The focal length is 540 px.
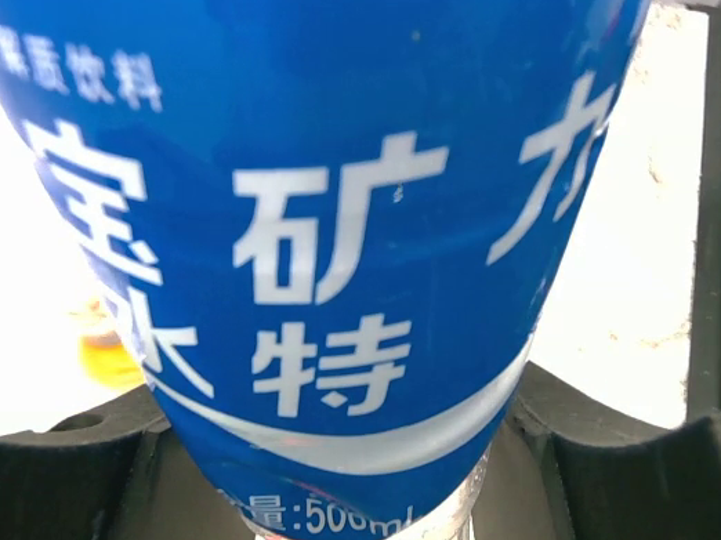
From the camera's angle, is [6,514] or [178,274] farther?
[178,274]

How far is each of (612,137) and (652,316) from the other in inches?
7.68

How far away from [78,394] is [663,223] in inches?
21.10

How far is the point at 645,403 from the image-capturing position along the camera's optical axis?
0.415m

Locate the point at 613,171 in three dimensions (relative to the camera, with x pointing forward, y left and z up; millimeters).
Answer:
(513, -249, 96)

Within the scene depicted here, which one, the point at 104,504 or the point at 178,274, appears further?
the point at 178,274

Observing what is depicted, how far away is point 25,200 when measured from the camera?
1.839 feet

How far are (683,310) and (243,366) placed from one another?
481 millimetres

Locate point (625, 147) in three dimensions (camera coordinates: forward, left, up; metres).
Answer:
(0.525, -0.267, 0.124)

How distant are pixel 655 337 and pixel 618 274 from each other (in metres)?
0.062

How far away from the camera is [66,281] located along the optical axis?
1.684 feet

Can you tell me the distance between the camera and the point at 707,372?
42.6 centimetres

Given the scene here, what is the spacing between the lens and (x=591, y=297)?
18.02 inches

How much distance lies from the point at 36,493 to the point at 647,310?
492 millimetres

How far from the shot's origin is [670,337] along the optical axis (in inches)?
17.16

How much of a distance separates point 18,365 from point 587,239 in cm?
51.3

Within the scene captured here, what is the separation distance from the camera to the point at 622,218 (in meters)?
0.489

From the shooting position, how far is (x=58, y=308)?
0.500 m

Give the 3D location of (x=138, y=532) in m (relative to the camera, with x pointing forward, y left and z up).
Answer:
(0.037, 0.015, -0.017)

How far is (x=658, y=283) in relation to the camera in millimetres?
458
